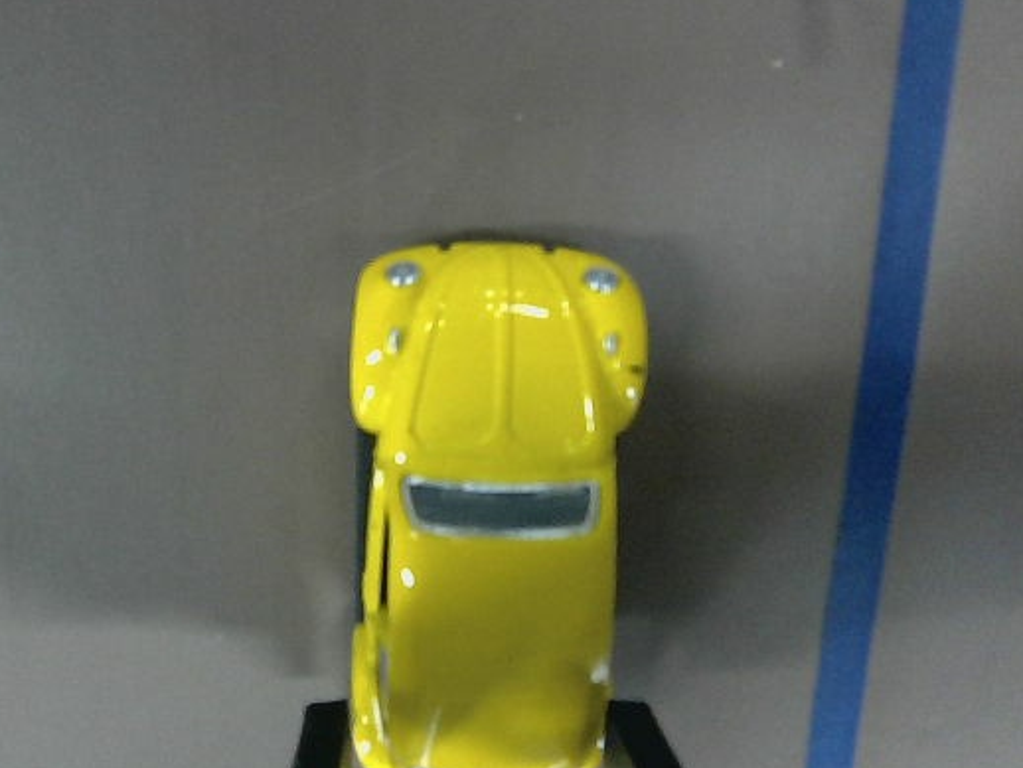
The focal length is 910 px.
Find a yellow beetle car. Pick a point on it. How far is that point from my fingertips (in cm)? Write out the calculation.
Where the fingertips would meet: pixel (486, 746), depth ≈ 16.0 cm
Yellow beetle car: pixel (488, 516), depth ≈ 13.6 cm
Ahead = object depth - fingertip depth = 13.6 - 16.0 = -2.4 cm
Right of the fingertips ≈ -0.1 cm
Down from the fingertips ≈ -4.3 cm
Straight-line distance = √(ahead² + right² + down²) = √((-2.4)² + (-0.1)² + (-4.3)²) = 4.9 cm
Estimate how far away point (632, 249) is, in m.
0.162
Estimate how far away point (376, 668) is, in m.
0.144
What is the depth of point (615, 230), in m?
0.161
